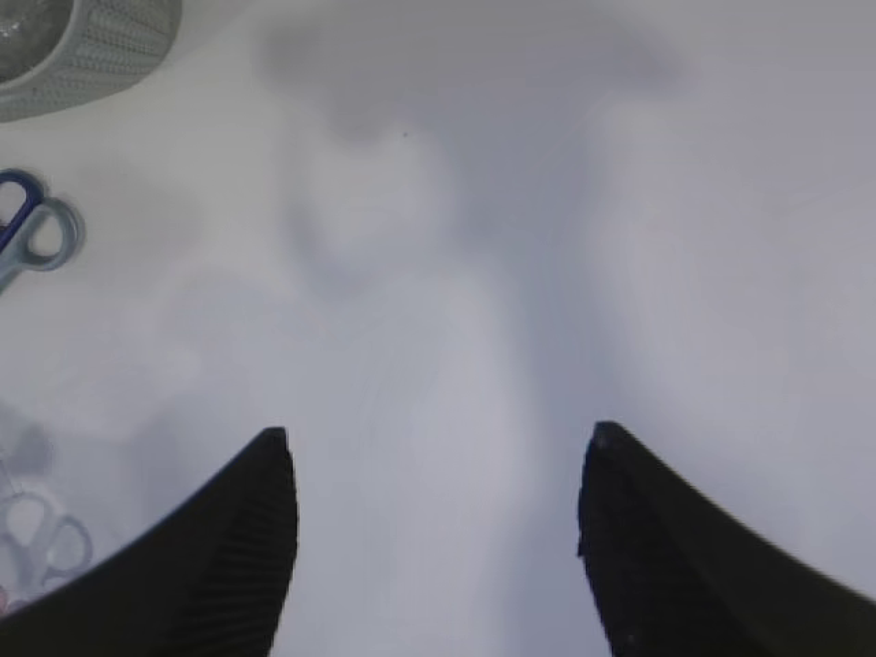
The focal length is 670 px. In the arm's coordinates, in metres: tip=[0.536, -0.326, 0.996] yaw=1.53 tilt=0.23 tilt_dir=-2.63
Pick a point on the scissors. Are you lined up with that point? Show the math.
Scissors: pixel (37, 208)
Spot straight below the gripper: (478, 263)
Offset right in the image ≈ -0.206 m
Offset up in the image ≈ 0.024 m
Image right, in the arm's axes = (cos(yaw), sin(yaw)) = (cos(1.53), sin(1.53)) = (0.041, 0.999)
Image up, in the arm's axes = (-sin(yaw), cos(yaw)) = (-0.999, 0.041)
Move = offset right × image right + offset up × image up = -0.206 × (0.041, 0.999) + 0.024 × (-0.999, 0.041) = (-0.032, -0.205) m
Target = tip + move = (0.536, -0.326) + (-0.032, -0.205) = (0.504, -0.531) m
Distance to move = √((-0.032)² + (-0.205)²) = 0.207 m
Lined up (within 0.02 m)? 0.207 ≥ 0.02, so no
